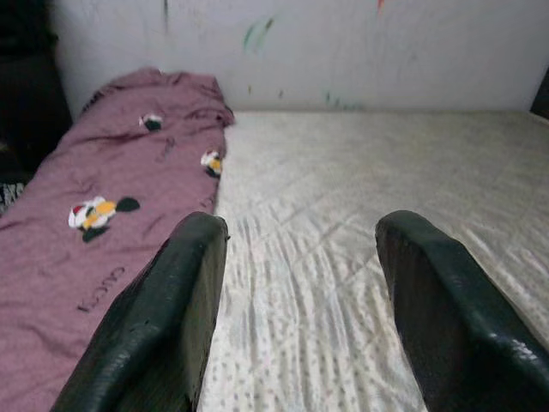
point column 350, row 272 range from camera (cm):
62
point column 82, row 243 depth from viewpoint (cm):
65
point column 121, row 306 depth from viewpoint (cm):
6
